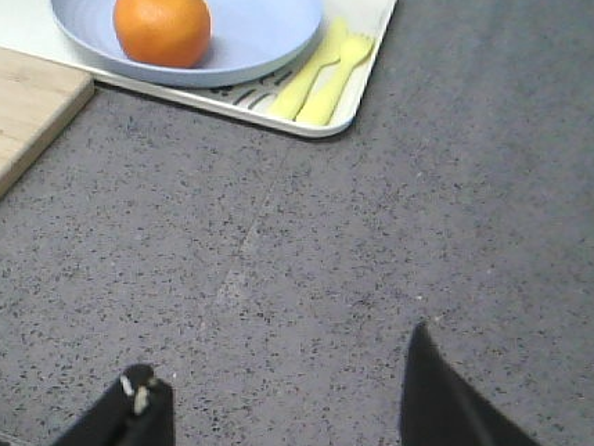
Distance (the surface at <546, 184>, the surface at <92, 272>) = 32 cm
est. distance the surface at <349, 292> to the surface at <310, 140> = 14 cm
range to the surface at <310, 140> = 51 cm
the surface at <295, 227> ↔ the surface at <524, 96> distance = 26 cm
